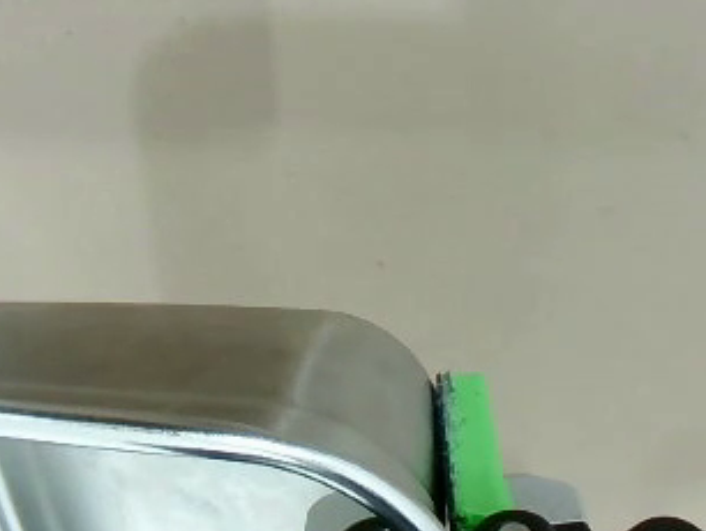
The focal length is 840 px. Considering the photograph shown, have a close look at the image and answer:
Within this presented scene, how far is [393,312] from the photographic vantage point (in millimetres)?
294

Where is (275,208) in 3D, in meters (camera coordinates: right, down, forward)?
(-0.027, -0.019, 0.289)

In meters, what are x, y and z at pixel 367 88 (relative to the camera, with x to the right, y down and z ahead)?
(0.004, -0.056, 0.265)

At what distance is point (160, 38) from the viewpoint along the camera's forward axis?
0.897ft

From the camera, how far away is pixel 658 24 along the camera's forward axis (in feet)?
0.772

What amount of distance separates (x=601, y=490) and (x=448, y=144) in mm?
147

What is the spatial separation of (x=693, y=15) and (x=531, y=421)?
15.4 cm

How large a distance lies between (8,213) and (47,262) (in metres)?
0.025

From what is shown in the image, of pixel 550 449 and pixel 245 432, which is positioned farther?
pixel 550 449

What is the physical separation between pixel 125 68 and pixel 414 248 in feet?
0.387

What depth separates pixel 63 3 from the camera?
0.908ft

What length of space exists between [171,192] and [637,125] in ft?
0.529

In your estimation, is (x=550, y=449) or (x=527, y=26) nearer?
(x=527, y=26)

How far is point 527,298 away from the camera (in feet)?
0.921

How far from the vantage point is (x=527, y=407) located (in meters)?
0.298

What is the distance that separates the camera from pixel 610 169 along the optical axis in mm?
257

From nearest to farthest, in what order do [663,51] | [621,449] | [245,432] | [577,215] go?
[245,432]
[663,51]
[577,215]
[621,449]

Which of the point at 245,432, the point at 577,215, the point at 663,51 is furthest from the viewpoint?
the point at 577,215

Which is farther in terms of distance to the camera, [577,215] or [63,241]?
[63,241]

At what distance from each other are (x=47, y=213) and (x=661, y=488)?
0.259 m

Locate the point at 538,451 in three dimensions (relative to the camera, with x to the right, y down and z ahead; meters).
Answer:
(0.068, 0.070, 0.304)

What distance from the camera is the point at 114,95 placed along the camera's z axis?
0.286 metres

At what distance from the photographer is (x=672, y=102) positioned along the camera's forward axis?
24.4cm
